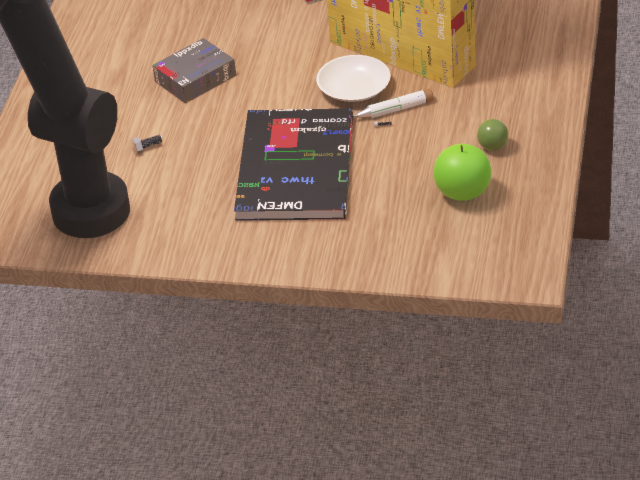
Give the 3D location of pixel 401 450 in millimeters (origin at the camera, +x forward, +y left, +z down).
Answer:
(3121, -126, 326)

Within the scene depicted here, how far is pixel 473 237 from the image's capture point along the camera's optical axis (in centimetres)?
241.0

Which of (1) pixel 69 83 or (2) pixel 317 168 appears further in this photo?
(2) pixel 317 168

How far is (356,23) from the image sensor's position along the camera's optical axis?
8.756 ft

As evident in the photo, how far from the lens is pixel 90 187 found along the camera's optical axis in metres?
2.427

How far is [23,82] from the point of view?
8.873 ft

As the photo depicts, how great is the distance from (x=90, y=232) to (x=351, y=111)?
0.381m

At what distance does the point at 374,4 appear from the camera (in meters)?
2.626

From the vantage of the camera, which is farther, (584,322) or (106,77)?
(584,322)

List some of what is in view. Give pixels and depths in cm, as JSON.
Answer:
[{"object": "box", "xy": [194, 70], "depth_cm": 265.0}, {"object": "ball", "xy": [492, 134], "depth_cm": 250.1}]

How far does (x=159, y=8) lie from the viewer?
2812 millimetres

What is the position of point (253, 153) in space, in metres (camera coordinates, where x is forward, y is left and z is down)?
(2.533, 0.084, -0.109)

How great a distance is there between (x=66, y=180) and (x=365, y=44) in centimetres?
48.5

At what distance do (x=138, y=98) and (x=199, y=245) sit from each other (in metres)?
0.313

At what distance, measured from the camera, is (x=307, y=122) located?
8.439ft

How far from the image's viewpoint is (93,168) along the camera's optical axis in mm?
2413

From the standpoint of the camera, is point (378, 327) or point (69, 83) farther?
point (378, 327)

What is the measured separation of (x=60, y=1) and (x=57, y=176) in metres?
0.389
